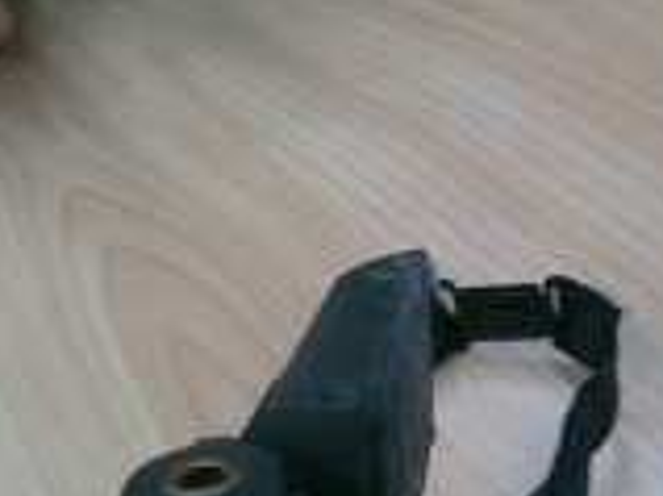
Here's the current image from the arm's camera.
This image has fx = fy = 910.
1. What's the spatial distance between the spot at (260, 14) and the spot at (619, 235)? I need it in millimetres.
150
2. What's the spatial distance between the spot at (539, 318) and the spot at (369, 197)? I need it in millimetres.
62
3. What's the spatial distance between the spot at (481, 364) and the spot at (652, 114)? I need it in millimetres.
83
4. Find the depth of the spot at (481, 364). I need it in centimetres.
17.3
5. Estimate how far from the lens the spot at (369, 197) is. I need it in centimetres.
21.7
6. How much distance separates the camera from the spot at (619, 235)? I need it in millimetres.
186
